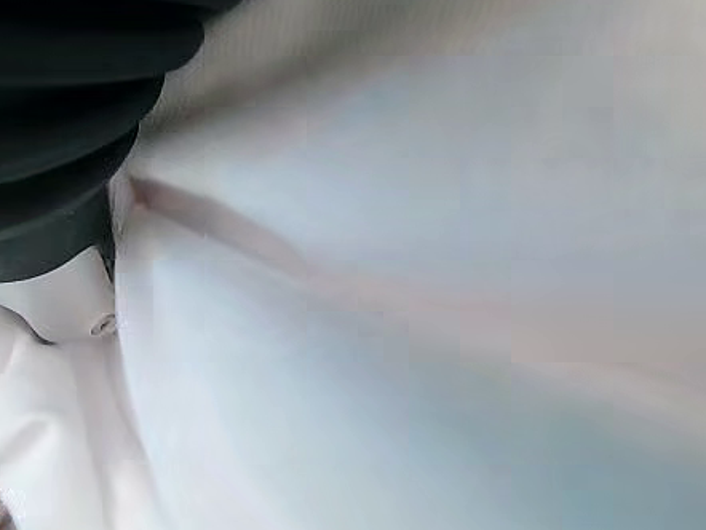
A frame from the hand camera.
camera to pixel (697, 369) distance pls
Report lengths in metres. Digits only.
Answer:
0.089
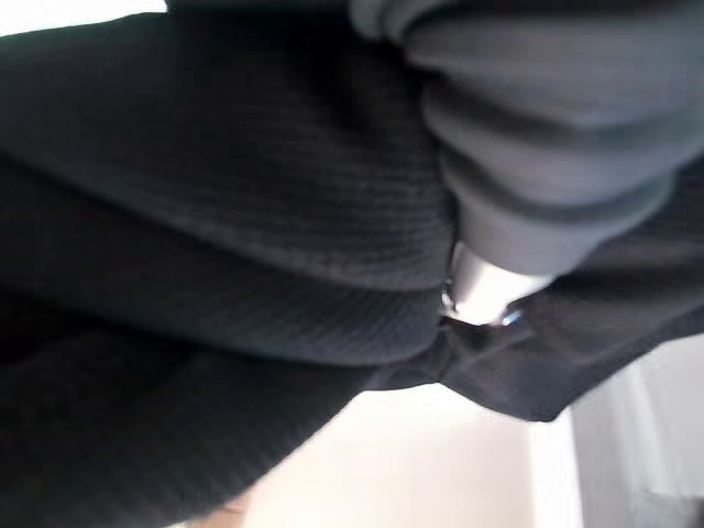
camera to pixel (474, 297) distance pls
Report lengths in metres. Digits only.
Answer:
0.085
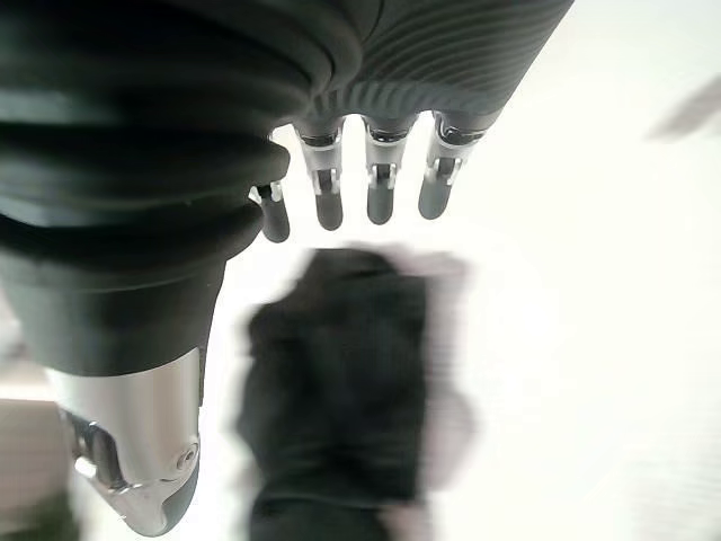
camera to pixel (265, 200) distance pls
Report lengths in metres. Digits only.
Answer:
0.147
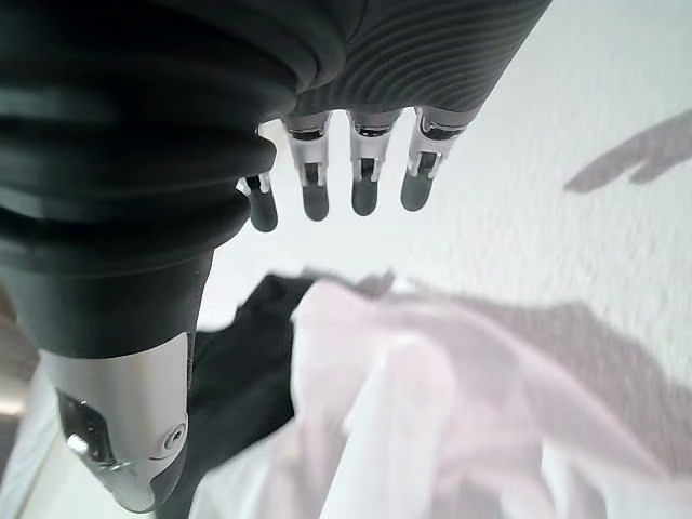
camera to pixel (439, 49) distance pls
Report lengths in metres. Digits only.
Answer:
0.072
